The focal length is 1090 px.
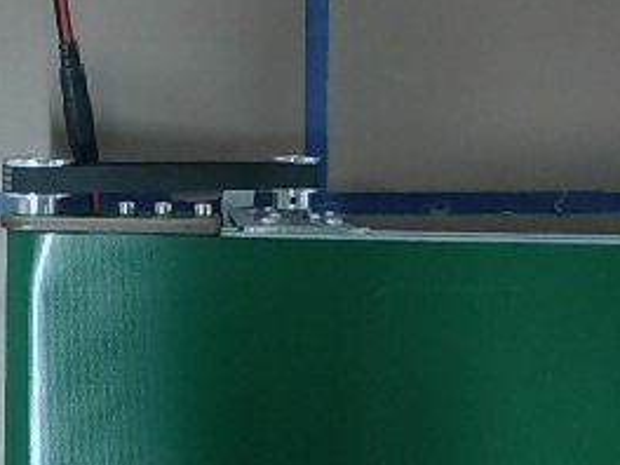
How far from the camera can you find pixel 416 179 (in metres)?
0.483

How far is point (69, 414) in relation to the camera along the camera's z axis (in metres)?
0.402

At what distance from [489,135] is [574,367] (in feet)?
0.363

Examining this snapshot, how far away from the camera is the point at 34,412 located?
1.312 ft

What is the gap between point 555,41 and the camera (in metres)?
0.484

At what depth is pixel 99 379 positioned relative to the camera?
15.81 inches

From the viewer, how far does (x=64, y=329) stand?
15.64 inches

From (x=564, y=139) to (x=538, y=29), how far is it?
0.049 m

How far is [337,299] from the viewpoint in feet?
1.347

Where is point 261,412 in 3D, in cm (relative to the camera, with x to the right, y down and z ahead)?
(-1.8, 6.7, 41.2)

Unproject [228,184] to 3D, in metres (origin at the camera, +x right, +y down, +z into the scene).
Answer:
(-0.031, -0.019, 0.421)

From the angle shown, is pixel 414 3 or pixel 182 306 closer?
pixel 182 306

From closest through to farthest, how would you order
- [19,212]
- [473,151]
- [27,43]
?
[19,212], [27,43], [473,151]

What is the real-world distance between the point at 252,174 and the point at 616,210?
17.0 cm

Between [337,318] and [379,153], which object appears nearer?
[337,318]

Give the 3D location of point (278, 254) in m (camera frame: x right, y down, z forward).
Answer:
(-0.012, 0.008, 0.405)

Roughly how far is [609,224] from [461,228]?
6.4 centimetres

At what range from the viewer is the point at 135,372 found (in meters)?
0.403

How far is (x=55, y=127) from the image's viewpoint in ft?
1.502

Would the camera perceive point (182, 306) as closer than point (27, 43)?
Yes

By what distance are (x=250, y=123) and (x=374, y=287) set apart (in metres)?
0.101

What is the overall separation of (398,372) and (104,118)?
162 millimetres

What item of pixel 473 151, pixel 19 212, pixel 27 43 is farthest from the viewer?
pixel 473 151
